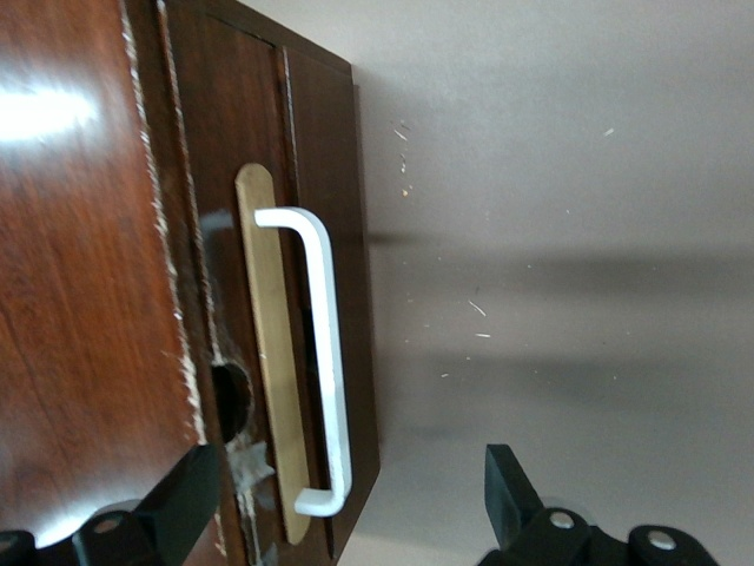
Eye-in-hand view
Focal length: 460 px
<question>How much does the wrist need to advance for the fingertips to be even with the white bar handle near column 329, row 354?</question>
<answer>About 5.6 centimeters.</answer>
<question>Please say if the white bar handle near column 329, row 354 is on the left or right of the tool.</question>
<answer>Left!</answer>
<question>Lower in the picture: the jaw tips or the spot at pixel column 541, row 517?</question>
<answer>The spot at pixel column 541, row 517.</answer>
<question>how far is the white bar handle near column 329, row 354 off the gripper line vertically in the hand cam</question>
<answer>2.6 centimeters up.</answer>
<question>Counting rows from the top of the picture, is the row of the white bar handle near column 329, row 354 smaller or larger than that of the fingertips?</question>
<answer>Smaller.</answer>
